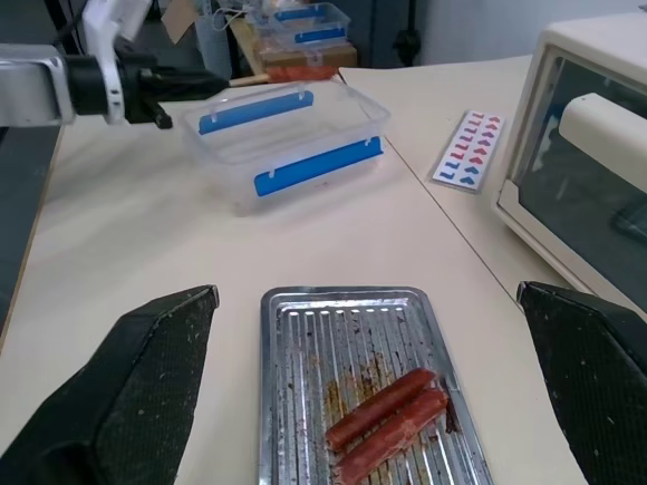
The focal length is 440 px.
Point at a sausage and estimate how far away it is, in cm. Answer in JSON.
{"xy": [393, 396], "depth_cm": 28.5}
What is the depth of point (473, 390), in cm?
32.7
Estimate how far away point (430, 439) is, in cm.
28.2
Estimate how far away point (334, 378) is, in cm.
30.8
